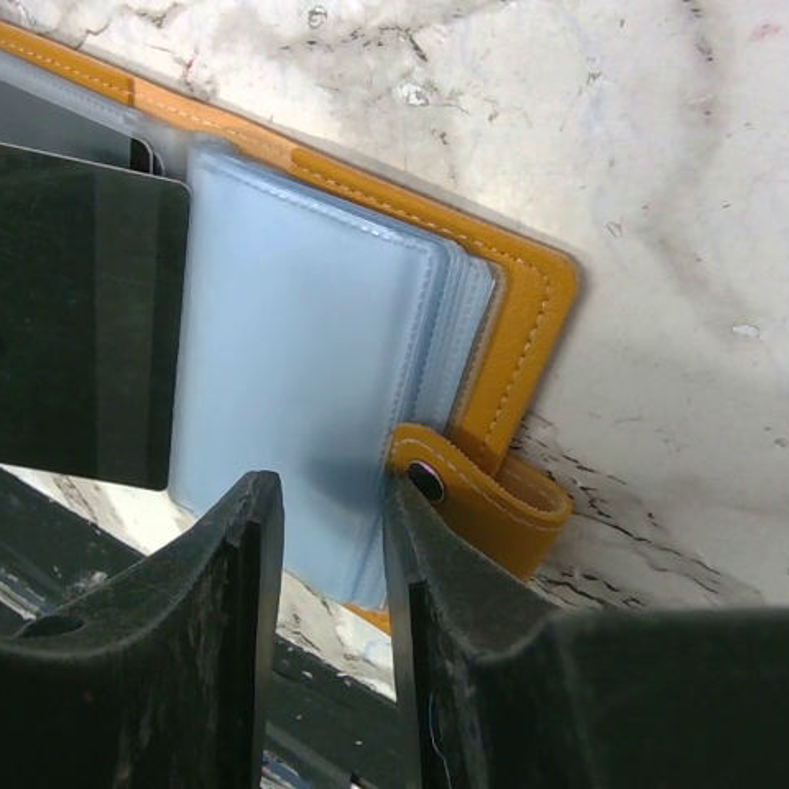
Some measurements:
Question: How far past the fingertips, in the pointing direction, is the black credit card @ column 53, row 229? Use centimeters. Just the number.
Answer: 4

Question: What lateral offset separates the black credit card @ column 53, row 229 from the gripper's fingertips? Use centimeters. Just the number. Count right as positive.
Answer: -6

